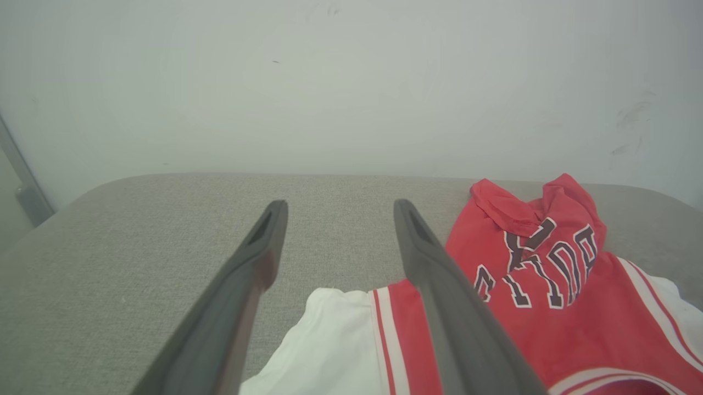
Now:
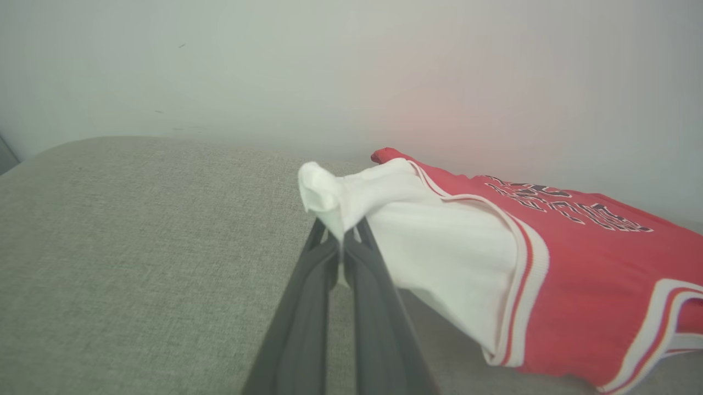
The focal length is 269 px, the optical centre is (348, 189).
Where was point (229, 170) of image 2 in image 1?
[197, 180]
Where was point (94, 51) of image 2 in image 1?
[94, 129]
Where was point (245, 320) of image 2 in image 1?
[208, 230]
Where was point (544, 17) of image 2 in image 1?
[377, 64]
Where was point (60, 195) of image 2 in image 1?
[96, 203]
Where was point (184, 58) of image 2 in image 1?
[161, 125]
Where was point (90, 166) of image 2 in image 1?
[110, 190]
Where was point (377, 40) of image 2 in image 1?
[284, 94]
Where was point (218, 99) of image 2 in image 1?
[187, 149]
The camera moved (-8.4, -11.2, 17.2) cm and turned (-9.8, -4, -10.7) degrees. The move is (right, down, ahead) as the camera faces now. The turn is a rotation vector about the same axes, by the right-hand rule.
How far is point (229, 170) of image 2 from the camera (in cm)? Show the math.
In image 1: (197, 180)
Lens distortion: small
Without the rotation = (197, 180) rotated by (9.8, 4, 10.7) degrees = (225, 108)
Disparity in y = 108 - 170 = -62 px
Pixels from centre = 108 - 189 = -81 px
Depth = (focal length × move down - pixels from centre × move ahead) / disparity = (269 × (-11.2) - (-81) × 17.2) / (-62) = (-3012.8 - (-1393.2)) / (-62) = -1619.6 / (-62) = 26.1 cm
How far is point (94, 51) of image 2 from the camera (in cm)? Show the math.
In image 1: (94, 129)
Lens distortion: too large to triangulate
Depth by eye ≈ 38.6 cm
